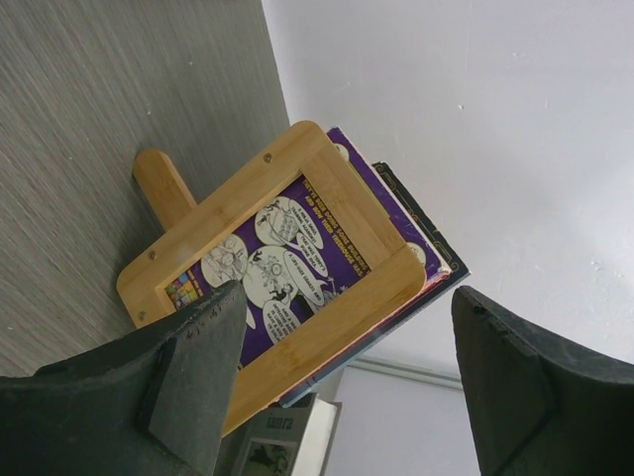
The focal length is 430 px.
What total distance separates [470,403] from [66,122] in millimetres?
304

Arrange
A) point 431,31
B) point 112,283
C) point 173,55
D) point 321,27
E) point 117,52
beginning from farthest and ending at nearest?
point 321,27
point 431,31
point 173,55
point 112,283
point 117,52

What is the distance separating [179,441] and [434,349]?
92.6cm

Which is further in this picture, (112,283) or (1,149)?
(112,283)

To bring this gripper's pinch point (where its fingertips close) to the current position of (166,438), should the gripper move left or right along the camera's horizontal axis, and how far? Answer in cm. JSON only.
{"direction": "left", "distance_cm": 4.1}

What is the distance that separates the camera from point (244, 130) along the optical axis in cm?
50.6

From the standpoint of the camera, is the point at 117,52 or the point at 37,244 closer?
the point at 37,244

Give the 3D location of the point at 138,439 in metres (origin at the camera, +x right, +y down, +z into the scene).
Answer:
(-0.032, 0.036, 0.078)

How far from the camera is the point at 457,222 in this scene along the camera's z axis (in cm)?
66.8

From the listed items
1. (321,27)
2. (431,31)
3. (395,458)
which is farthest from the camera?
(395,458)

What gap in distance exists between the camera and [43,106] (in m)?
0.28

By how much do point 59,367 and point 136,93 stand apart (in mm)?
317

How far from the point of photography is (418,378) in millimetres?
1020

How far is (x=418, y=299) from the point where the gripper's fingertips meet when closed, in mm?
222

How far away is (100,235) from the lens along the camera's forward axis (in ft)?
1.10

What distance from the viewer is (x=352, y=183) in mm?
292

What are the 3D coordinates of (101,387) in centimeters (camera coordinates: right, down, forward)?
(-3.2, 2.3, 6.7)

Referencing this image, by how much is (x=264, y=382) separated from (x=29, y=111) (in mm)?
225

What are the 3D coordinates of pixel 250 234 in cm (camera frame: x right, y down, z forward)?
(-4.9, -0.3, 32.8)

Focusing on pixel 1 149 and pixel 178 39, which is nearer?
pixel 1 149

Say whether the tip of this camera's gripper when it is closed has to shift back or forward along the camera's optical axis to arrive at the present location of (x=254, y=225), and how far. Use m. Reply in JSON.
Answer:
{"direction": "forward", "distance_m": 0.179}

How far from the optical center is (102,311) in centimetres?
34.7

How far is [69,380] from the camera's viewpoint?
0.07 m

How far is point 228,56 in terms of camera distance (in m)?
0.46

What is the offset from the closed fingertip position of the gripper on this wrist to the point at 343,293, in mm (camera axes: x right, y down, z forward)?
(7, 18, 135)

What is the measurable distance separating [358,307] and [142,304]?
0.17 m

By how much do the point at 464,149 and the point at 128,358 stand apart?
1.853 feet
